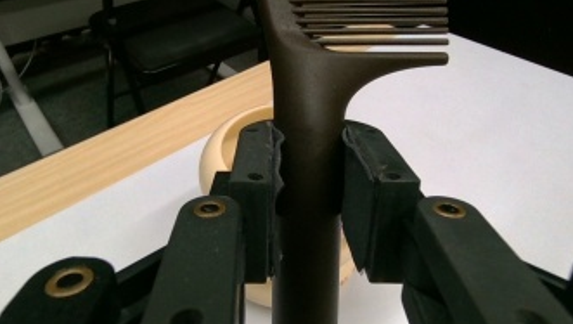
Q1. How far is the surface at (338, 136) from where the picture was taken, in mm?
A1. 101 millimetres.

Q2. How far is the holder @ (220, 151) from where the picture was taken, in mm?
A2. 205 millimetres.

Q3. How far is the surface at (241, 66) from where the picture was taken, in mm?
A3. 1682 millimetres.

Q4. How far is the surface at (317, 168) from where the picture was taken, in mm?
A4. 100 millimetres.

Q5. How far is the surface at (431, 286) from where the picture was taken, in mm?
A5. 70 millimetres.

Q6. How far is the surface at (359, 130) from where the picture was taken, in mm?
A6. 104 millimetres.

